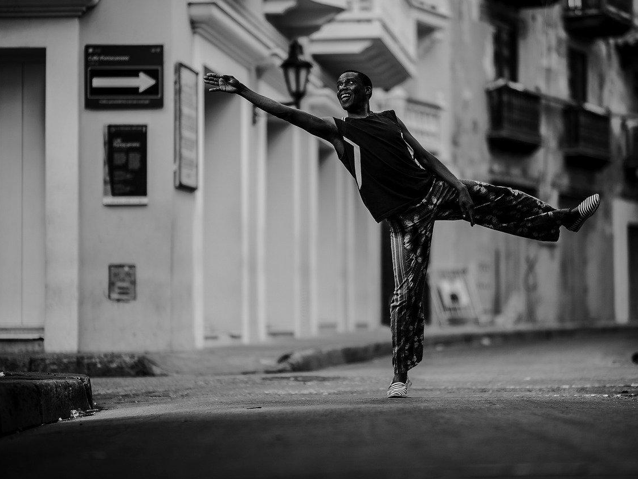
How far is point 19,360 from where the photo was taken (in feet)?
36.0

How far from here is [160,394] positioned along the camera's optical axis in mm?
8938

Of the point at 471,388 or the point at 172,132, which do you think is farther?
the point at 172,132

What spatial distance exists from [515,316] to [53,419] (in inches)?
835

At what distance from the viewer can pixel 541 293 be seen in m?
28.4

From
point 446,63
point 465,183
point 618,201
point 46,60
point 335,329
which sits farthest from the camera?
point 618,201

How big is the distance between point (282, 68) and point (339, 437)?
10.1m

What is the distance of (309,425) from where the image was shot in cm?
561

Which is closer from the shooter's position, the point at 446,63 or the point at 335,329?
the point at 335,329

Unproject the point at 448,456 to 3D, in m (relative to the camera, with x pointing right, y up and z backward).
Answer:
(0.47, -0.78, -4.53)

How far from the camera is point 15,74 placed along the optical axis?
1249 cm

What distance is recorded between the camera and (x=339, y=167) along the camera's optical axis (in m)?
21.2

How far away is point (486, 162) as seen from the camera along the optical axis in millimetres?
26601

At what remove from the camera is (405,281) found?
7.50 m

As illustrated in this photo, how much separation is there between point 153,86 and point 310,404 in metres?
5.56

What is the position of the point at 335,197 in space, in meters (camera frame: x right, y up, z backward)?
(0.28, 0.70, -20.79)

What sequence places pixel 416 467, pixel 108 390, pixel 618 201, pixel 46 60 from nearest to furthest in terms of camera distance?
pixel 416 467 < pixel 108 390 < pixel 46 60 < pixel 618 201

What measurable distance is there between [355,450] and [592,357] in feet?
34.0

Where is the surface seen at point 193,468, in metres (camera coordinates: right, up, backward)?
(-0.45, -0.82, -4.47)

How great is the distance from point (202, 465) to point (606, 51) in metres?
29.0

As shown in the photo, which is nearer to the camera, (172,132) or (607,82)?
(172,132)

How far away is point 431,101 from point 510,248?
4.19 metres

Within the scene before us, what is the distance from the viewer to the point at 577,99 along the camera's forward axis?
3057 centimetres
